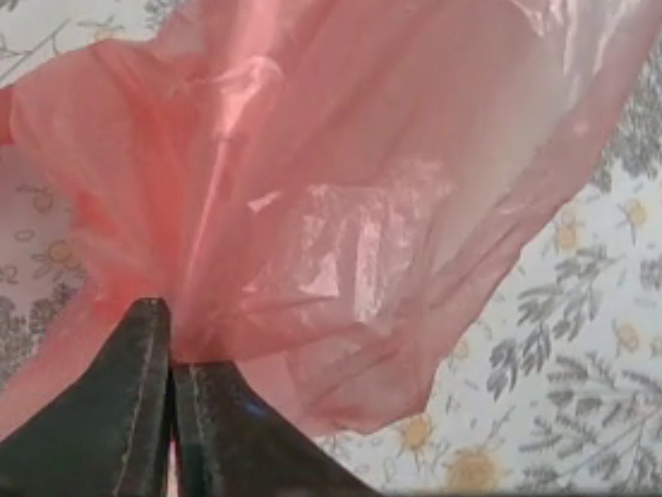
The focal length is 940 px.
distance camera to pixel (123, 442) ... 8.8 centimetres
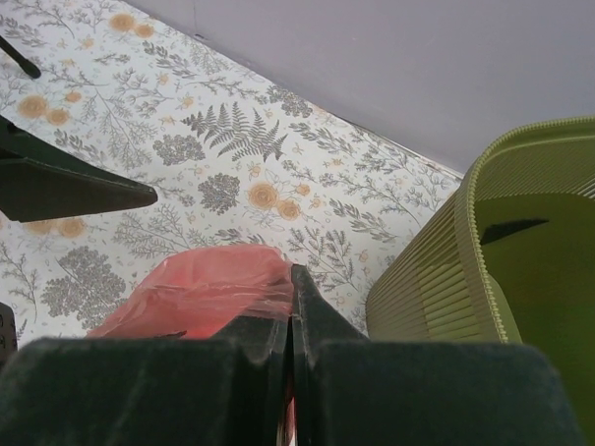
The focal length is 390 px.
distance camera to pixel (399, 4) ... 44.1 centimetres
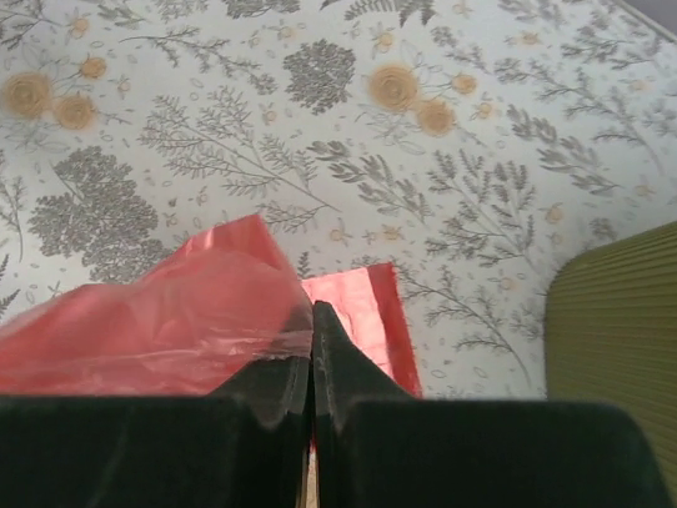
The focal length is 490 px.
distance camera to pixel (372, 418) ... 3.4 centimetres
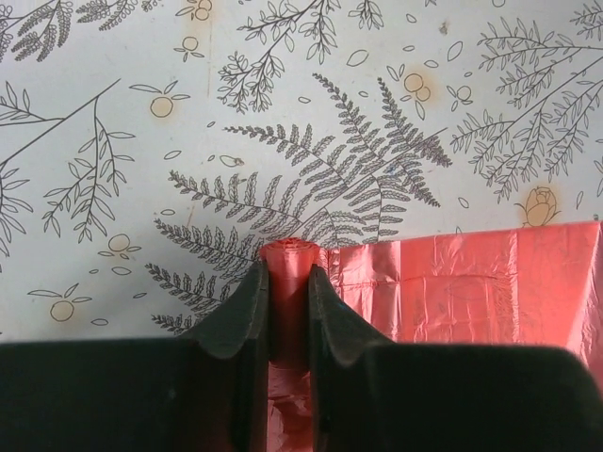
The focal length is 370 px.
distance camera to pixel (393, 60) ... 14.5 centimetres
